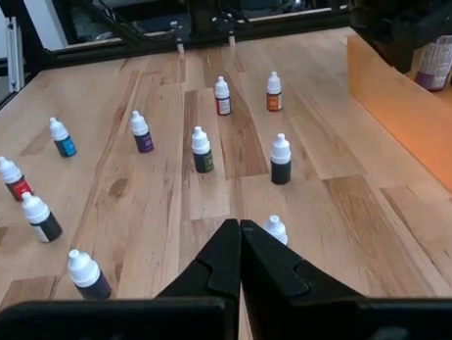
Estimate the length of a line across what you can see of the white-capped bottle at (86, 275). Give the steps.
Real span ≈ 1.7 cm
Opposite edges: (74, 282), (99, 268)
Span in the image = √((99 − 74)² + (282 − 268)²) = 29 px
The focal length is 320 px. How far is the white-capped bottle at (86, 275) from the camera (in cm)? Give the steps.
Depth = focal length × real span / span in the image = 320 × 1.7 / 29 = 18.8 cm
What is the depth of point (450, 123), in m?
0.242
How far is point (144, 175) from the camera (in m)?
0.337
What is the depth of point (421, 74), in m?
0.390
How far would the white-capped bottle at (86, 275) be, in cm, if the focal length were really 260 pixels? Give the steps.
Depth = focal length × real span / span in the image = 260 × 1.7 / 29 = 15.2 cm
